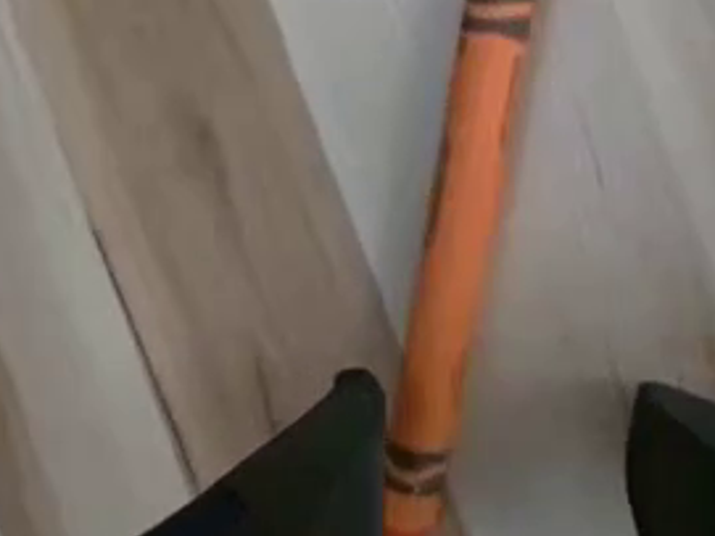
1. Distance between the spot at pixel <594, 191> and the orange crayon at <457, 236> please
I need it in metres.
About 0.02 m.
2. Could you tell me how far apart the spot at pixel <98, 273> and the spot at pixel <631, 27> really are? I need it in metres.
About 0.09 m.
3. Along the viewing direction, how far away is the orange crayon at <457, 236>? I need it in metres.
About 0.11 m.
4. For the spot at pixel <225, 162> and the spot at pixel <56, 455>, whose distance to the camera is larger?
The spot at pixel <56, 455>.
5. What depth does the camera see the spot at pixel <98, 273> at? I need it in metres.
About 0.14 m.
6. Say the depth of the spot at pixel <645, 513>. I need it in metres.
About 0.10 m.
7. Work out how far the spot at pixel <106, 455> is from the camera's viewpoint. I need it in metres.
About 0.14 m.
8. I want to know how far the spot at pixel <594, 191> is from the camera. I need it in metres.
About 0.10 m.
